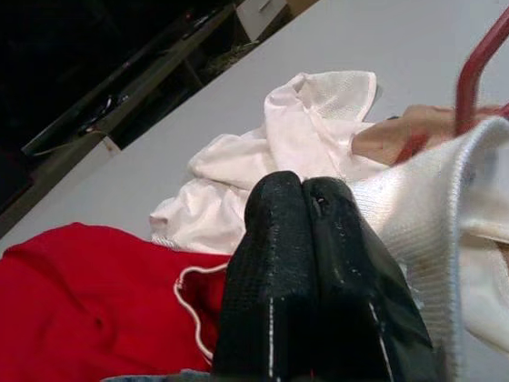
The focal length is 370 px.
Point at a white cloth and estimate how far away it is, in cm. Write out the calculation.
Location: (314, 114)
Edges: (151, 225), (370, 106)
Size in pixels = √((370 - 151)² + (225 - 106)²) = 249 px
Real size ≈ 26.7 cm
Distance = focal length · real size / size in pixels = 370 · 26.7 / 249 = 39.7 cm
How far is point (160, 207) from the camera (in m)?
0.42
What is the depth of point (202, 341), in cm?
22.1
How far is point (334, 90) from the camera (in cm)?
43.6
